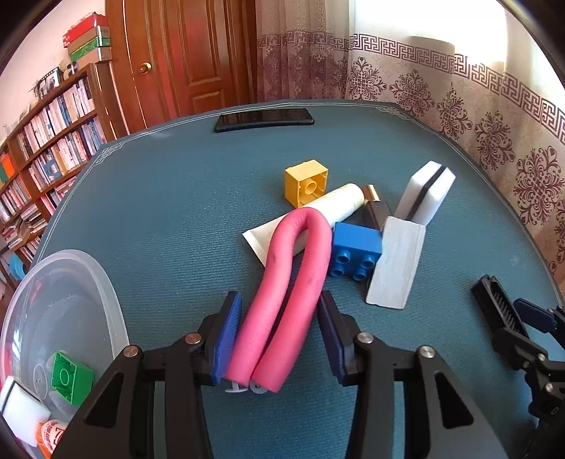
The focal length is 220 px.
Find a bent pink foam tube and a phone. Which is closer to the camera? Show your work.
Bent pink foam tube: pixel (271, 371), depth: about 8.8 cm
Phone: pixel (271, 117), depth: about 32.2 cm
Depths: 8.8 < 32.2
Closer: bent pink foam tube
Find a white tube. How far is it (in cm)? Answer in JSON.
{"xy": [340, 203], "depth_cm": 16.0}
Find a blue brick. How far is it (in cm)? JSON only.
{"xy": [356, 246], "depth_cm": 12.2}
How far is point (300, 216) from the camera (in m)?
0.137
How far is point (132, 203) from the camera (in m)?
0.210
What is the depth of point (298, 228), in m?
0.136
